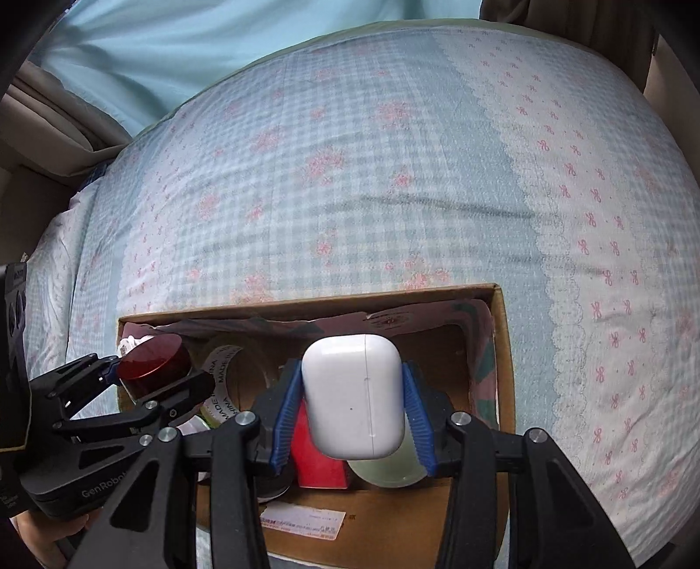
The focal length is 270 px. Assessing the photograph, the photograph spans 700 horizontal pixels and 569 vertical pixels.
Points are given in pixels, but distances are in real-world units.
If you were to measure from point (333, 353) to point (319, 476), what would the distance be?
5.14 inches

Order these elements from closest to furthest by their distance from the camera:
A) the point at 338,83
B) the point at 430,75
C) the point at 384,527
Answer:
the point at 384,527 < the point at 430,75 < the point at 338,83

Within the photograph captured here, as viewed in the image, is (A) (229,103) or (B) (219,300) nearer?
(B) (219,300)

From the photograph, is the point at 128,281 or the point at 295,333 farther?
the point at 128,281

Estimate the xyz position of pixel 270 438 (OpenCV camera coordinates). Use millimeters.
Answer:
(-24, 41, 70)

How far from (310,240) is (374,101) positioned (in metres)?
0.20

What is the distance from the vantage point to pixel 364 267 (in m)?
0.24

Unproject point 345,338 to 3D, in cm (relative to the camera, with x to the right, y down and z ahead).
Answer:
(-0.2, 1.6, 11.3)

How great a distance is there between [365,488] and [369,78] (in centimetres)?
47.5

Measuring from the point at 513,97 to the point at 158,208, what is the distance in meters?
0.56

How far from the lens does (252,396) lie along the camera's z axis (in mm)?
238

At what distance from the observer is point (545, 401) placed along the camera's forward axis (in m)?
0.17

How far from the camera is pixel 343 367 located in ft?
0.35

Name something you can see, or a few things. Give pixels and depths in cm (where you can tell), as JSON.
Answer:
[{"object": "light blue cloth", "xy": [174, 47]}, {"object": "pale green lidded jar", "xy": [385, 466], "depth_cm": 16.1}, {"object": "red box", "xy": [321, 455]}]

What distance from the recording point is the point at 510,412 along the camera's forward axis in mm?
100

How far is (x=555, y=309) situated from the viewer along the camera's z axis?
0.18 m

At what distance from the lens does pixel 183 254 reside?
30.3 cm

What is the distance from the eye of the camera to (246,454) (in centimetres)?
6.3
